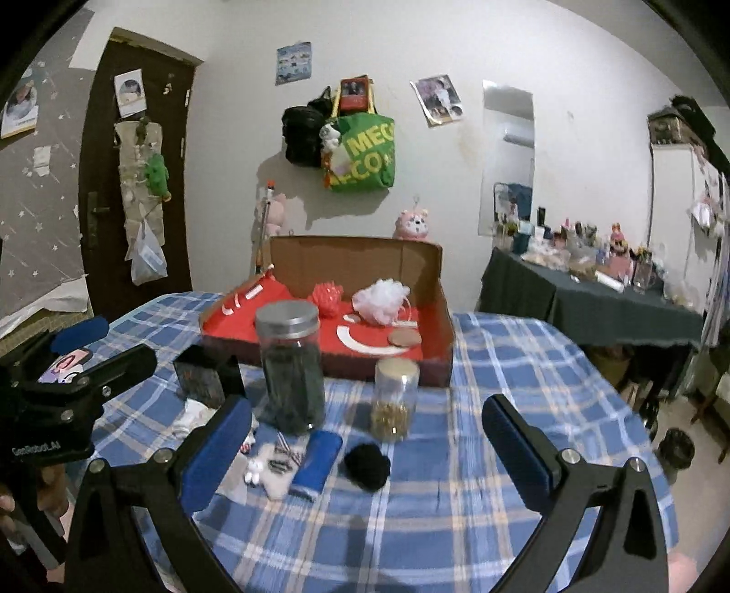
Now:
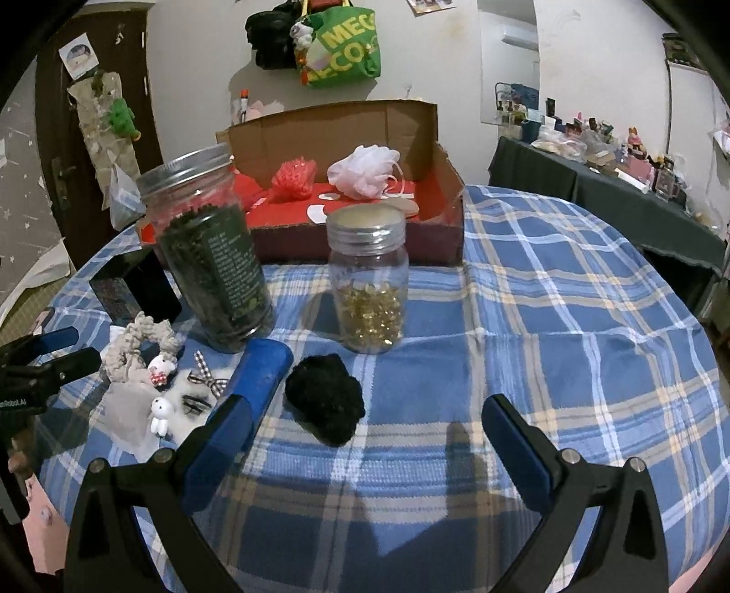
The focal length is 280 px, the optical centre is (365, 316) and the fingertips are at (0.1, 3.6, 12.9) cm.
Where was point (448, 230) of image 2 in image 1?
[442, 366]
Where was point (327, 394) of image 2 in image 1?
[374, 465]
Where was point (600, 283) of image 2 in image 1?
[551, 393]
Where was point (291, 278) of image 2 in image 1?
[335, 390]
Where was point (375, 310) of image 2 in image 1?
[395, 419]
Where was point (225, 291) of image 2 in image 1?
[306, 400]
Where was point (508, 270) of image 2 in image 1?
[481, 389]
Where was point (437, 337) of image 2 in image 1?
[430, 435]
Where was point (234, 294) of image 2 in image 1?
[311, 402]
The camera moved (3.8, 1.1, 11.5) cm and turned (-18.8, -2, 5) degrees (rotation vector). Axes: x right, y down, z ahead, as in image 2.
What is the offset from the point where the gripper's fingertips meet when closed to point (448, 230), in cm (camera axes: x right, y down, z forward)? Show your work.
Match in image 1: (442, 366)
Lens distortion: too large to triangulate
Depth by eye ≈ 20.3 cm
Right of the camera ≈ 6.4 cm
Down from the camera ≈ -6.7 cm
Offset = (right, down, depth) − fingertips = (6.4, -6.7, 20.3) − (0.1, 3.6, 12.9) = (6.3, -10.3, 7.4) cm
Would the fingertips close on that exact spot? no
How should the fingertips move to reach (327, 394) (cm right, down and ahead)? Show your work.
Match in image 1: (374, 465)
Lens distortion: noticeable, but triangulation still works here
With the camera's turn undone = (374, 465) rotated by (18.8, 2, -5) degrees = (390, 360)
Shift in x = 390 − 327 = 63 px
Pixels from centre = 390 − 365 = 25 px
Depth = (focal length × move right − pixels from centre × move ahead) ÷ shift = (280 × 3.8 − 25 × 11.5) ÷ 63 = (1064 − 287.5) ÷ 63 = 776.5 ÷ 63 = 12.3 cm
Right of the camera = (x − centre x) × depth ÷ focal length = (327 − 365) × 12.3 ÷ 280 = -1.7 cm
Down from the camera = (y − centre y) × depth ÷ focal length = (394 − 316) × 12.3 ÷ 280 = 3.4 cm
Offset = (right, down, depth) − fingertips = (-1.7, 3.4, 12.3) − (0.1, 3.6, 12.9) = (-1.8, -0.2, -0.6) cm
Would the fingertips close on that exact spot? yes
